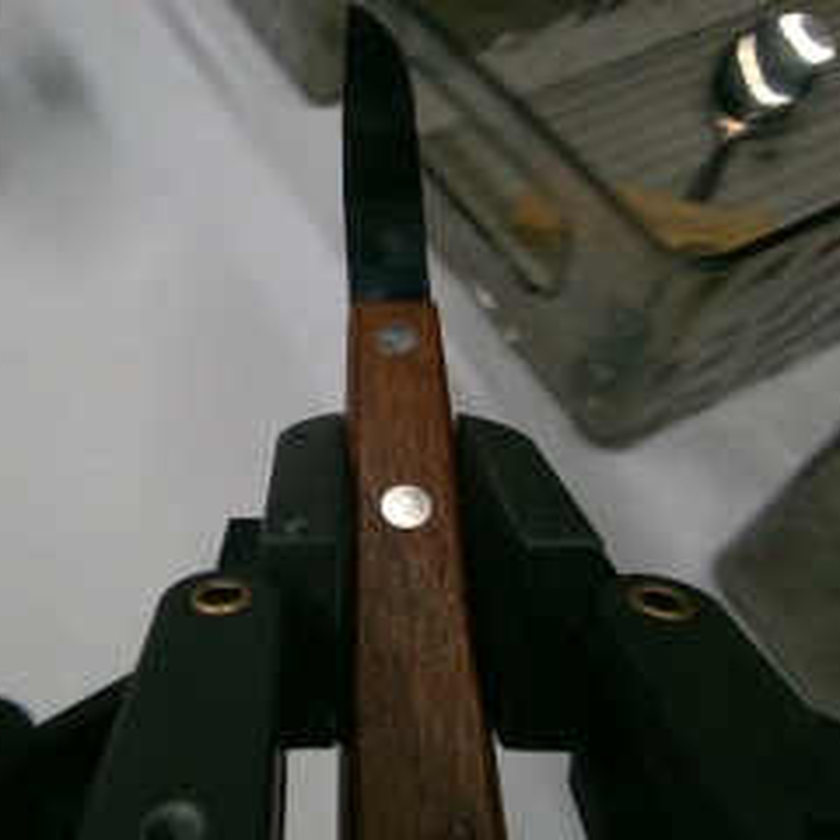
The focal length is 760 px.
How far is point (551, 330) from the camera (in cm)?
20.8
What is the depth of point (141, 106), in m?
0.320
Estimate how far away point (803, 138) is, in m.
0.276
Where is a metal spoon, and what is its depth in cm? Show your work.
Location: (771, 61)
Edges: (718, 74), (773, 129)
Size in the image = √((773 − 718)² + (129 − 74)²) = 78 px
Real size ≈ 2.8 cm
Depth = focal length × real size ÷ size in the image = 760 × 2.8 ÷ 78 = 27.3 cm
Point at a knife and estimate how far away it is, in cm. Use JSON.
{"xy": [418, 736], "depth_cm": 6.9}
